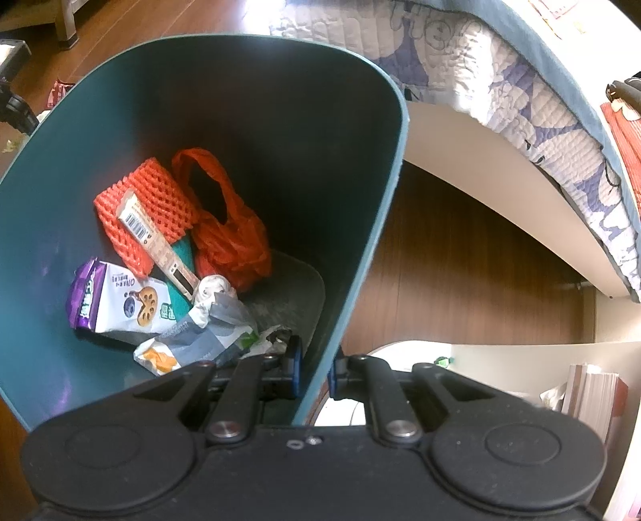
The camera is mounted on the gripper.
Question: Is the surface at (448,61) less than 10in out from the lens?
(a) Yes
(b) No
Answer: (a) Yes

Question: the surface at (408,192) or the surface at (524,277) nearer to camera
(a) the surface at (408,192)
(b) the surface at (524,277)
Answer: (a) the surface at (408,192)

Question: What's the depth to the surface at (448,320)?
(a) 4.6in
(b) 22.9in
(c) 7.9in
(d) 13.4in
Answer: (b) 22.9in

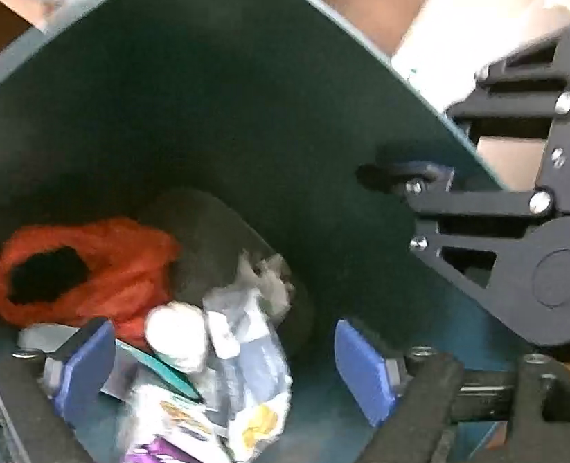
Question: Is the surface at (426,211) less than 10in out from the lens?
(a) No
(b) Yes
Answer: (b) Yes

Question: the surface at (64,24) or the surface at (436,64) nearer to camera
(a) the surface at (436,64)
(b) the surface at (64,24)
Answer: (b) the surface at (64,24)

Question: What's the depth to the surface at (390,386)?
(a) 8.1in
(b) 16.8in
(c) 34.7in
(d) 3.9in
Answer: (d) 3.9in

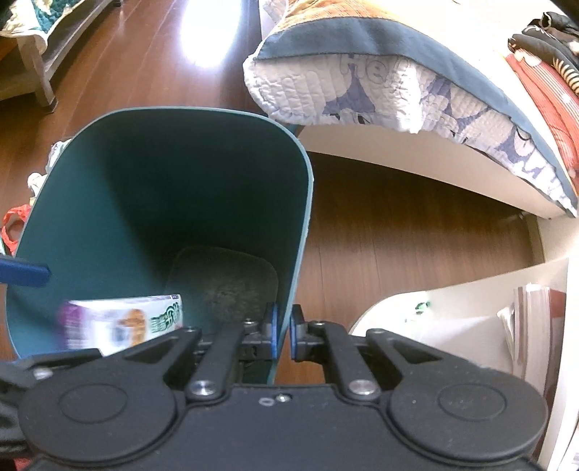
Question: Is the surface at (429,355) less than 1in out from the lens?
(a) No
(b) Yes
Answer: (a) No

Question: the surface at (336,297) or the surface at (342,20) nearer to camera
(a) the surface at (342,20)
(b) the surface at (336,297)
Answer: (a) the surface at (342,20)

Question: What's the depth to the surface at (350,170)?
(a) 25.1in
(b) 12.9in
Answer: (a) 25.1in

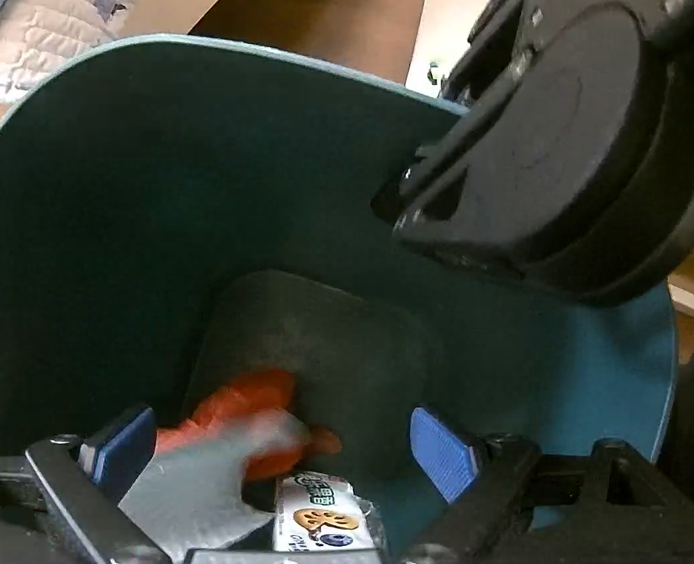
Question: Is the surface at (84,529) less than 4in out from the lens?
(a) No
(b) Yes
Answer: (b) Yes

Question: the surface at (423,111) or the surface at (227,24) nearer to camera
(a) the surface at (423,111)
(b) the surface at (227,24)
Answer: (a) the surface at (423,111)

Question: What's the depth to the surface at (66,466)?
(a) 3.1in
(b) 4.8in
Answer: (a) 3.1in

